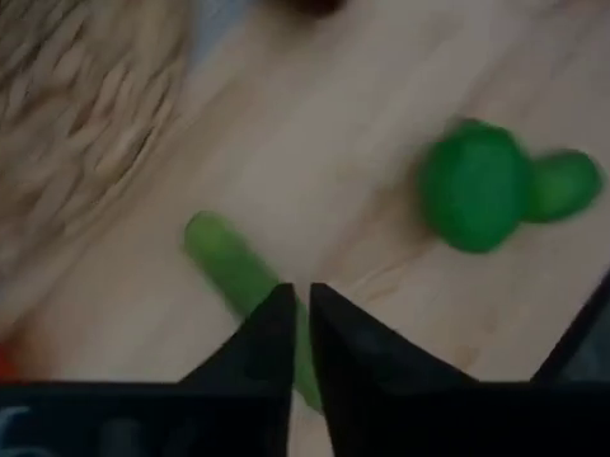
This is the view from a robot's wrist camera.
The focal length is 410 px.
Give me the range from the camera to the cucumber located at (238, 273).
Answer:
That's 26.2 cm.
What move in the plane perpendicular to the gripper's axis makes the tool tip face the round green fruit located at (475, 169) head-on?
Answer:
That's 11.9 cm to the right and 0.5 cm up.
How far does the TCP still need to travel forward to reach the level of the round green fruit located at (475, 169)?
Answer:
15.8 cm in the pointing direction.
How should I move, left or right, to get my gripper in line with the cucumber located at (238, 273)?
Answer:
Easy: left.
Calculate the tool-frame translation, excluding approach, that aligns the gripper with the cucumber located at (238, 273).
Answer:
To center the cucumber located at (238, 273) on the tool axis, the gripper moves 3.0 cm to the left and 5.9 cm down.
